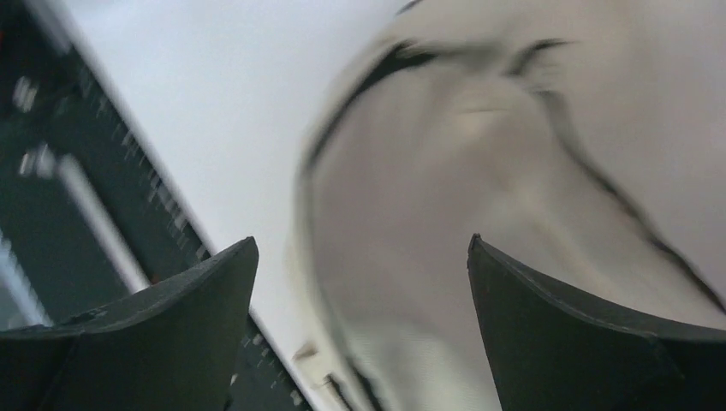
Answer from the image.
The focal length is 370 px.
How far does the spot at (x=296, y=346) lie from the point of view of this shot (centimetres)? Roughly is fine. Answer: 28 centimetres.
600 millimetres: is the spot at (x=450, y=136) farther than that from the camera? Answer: No.
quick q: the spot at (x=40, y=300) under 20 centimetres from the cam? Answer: No.
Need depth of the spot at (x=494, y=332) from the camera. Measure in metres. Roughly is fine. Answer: 0.12 metres.
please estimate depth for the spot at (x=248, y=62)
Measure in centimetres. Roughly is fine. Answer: 31 centimetres.
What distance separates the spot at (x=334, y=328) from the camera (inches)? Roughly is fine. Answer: 11 inches.
